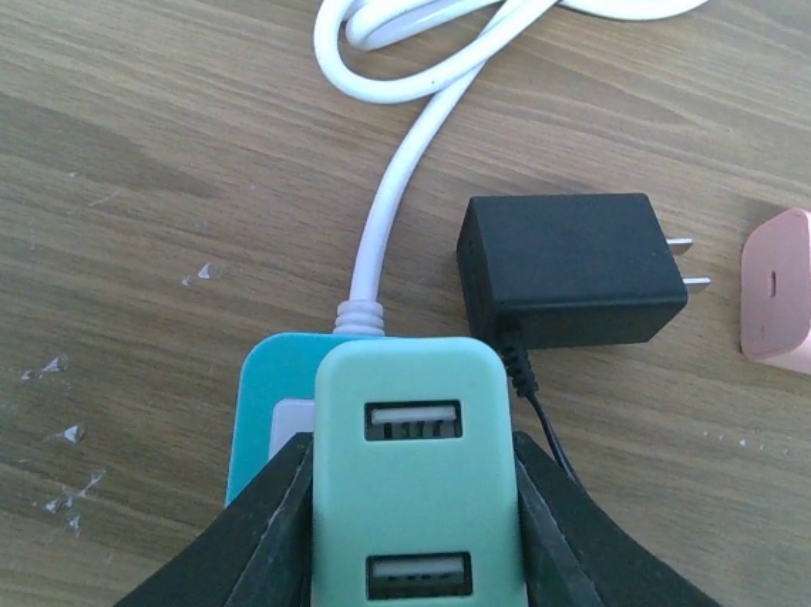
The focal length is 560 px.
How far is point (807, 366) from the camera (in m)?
0.147
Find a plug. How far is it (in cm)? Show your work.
Location: (559, 269)
Opposite edges: (460, 273), (678, 269)
Size in the image = √((678 − 460)² + (273 − 269)²) = 218 px
Physical size ≈ 5.3 cm
Distance from the camera = focal length × physical size / size in the image = 560 × 5.3 / 218 = 13.6 cm
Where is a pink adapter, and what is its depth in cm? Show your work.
Location: (803, 259)
Opposite edges: (803, 211), (803, 371)
Size in the image = 371 − 211 = 160 px
Physical size ≈ 4.3 cm
Distance from the camera = focal length × physical size / size in the image = 560 × 4.3 / 160 = 15.1 cm
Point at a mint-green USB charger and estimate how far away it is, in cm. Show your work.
Location: (414, 493)
Opposite edges: (313, 472), (514, 472)
Size in the image = 514 − 313 = 201 px
Physical size ≈ 2.6 cm
Distance from the camera = focal length × physical size / size in the image = 560 × 2.6 / 201 = 7.2 cm
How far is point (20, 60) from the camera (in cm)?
16.8
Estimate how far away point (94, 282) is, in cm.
14.8
